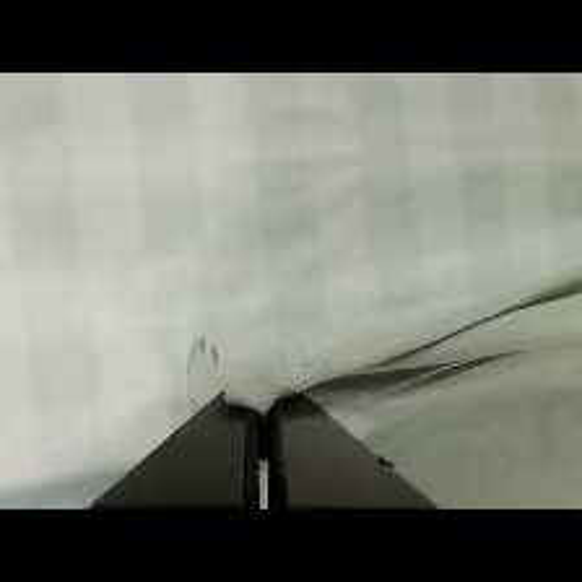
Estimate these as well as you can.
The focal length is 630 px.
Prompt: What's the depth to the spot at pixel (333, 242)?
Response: About 435 millimeters.

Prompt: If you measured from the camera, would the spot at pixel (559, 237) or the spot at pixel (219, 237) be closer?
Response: Looks like the spot at pixel (219, 237).

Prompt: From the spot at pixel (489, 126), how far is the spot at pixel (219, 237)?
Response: They're about 226 millimeters apart.

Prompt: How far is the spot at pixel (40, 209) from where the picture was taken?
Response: Depth: 379 millimeters.

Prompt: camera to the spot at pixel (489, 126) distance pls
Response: The camera is 471 millimeters from the spot at pixel (489, 126).

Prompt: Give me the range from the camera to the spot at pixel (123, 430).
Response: 390 millimeters.

